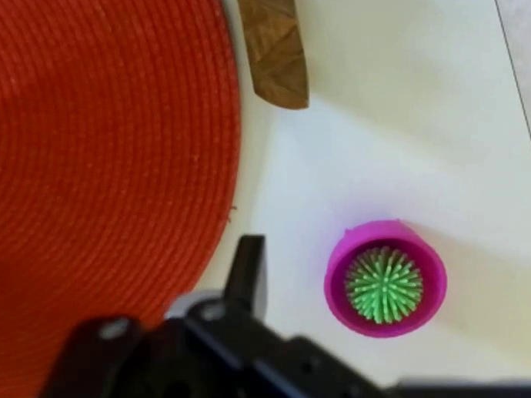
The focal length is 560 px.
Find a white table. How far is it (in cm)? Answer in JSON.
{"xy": [403, 158], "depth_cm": 29.5}
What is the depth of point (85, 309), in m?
0.321
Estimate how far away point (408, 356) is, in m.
0.343
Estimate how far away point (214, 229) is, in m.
0.306
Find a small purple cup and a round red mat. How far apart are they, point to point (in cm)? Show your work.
Small purple cup: pixel (385, 230), depth ≈ 28.1 cm
Round red mat: pixel (11, 105), depth ≈ 27.9 cm
Difference in the image plane ≈ 19.6 cm
Depth difference = 28.1 - 27.9 = 0.2 cm
Straight-line distance = √(difference in the image plane² + depth difference²) = √(19.6² + 0.2²) = 19.6 cm
